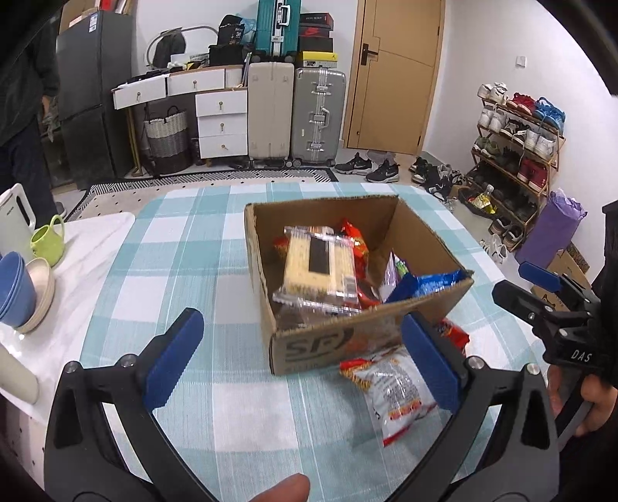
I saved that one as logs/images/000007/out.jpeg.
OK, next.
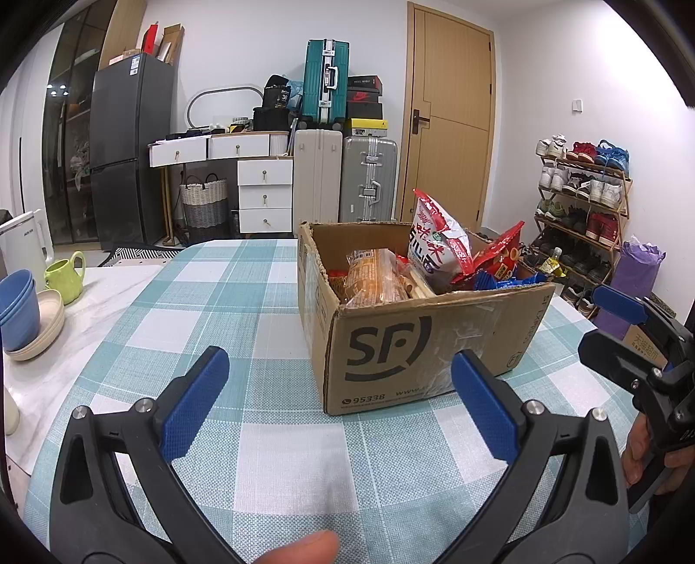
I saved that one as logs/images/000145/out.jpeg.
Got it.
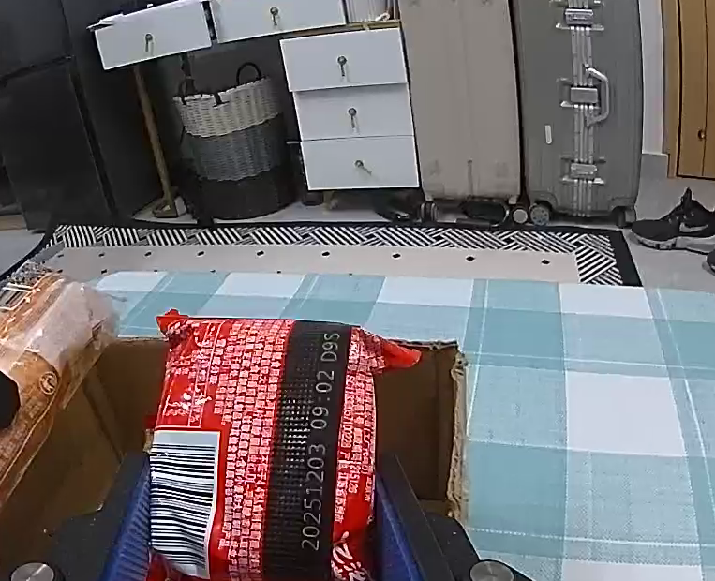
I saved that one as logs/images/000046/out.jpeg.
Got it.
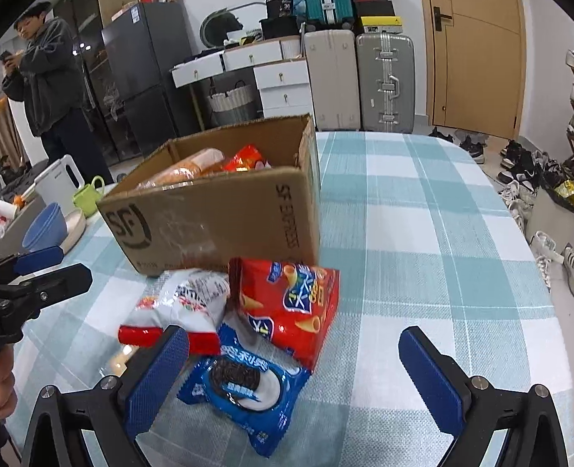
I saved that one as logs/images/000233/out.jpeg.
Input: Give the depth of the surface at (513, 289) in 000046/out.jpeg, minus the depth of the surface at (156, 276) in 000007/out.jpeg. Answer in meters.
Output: 0.193 m
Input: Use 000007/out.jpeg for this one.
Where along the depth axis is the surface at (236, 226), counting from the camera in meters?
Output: ~0.470 m
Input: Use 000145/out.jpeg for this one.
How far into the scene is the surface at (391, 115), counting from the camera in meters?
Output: ~2.168 m
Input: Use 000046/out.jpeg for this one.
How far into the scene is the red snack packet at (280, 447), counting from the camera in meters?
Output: ~0.114 m
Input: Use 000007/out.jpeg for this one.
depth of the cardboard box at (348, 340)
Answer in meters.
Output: ~0.217 m
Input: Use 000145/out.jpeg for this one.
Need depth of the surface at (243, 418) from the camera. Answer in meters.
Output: ~0.208 m
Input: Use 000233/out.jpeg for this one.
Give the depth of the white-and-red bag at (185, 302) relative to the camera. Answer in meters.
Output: ~0.179 m
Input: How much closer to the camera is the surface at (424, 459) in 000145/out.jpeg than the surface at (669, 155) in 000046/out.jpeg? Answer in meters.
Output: 2.197 m
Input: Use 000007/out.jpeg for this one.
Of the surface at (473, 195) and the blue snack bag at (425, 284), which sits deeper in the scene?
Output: the surface at (473, 195)
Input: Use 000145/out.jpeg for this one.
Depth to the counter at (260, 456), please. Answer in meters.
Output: ~0.175 m
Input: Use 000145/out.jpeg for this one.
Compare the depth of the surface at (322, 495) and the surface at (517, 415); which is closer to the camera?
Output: the surface at (517, 415)
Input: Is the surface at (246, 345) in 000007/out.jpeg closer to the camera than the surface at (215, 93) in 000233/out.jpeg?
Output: yes
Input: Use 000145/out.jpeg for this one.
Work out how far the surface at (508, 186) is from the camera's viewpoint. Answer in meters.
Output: ~2.565 m
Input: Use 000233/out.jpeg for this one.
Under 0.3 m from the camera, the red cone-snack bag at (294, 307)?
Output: yes
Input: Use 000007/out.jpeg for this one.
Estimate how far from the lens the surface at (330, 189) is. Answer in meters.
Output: ~0.633 m
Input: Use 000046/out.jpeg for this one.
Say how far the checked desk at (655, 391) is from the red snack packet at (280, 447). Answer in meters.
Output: ~0.376 m
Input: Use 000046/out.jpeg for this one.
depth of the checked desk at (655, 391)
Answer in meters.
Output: ~0.395 m
